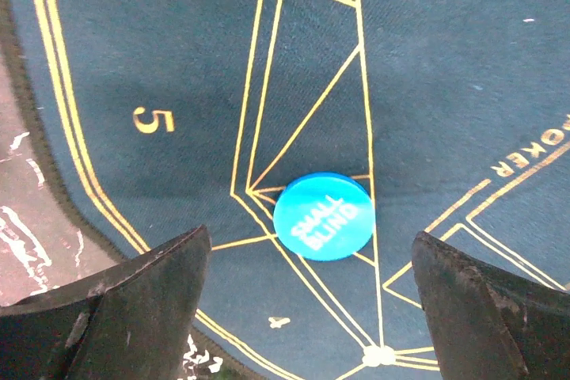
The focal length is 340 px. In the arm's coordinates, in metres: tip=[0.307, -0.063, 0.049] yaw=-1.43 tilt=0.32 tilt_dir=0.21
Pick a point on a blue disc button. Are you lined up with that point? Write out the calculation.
Blue disc button: at (323, 211)
Going straight down, the gripper lands at: (309, 209)
Error right in the image ≈ 0.006 m
Error up in the image ≈ -0.001 m
Image right, in the arm's axes = (cos(yaw), sin(yaw)) = (cos(-1.43), sin(-1.43)) = (0.140, -0.990)
Image up, in the arm's axes = (-sin(yaw), cos(yaw)) = (0.990, 0.140)
Move = error right × image right + error up × image up = 0.006 × (0.140, -0.990) + (-0.001) × (0.990, 0.140) = (0.000, -0.006) m
Goal = tip + move = (0.307, -0.063) + (0.000, -0.006) = (0.307, -0.069) m
Distance to move = √(0.000² + (-0.006)²) = 0.006 m
Lined up (within 0.02 m)? 0.006 < 0.02, so yes
